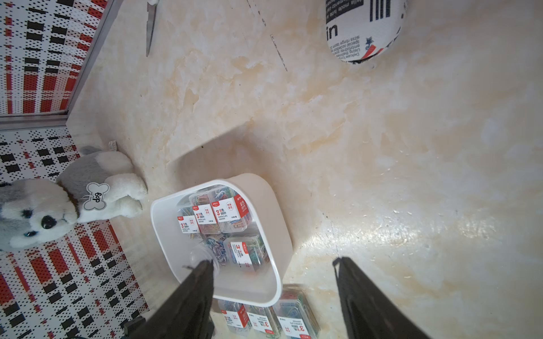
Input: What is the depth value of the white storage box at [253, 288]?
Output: 27.3 centimetres
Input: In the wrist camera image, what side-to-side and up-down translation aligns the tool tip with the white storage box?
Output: Left: 2.9 centimetres, down: 18.0 centimetres
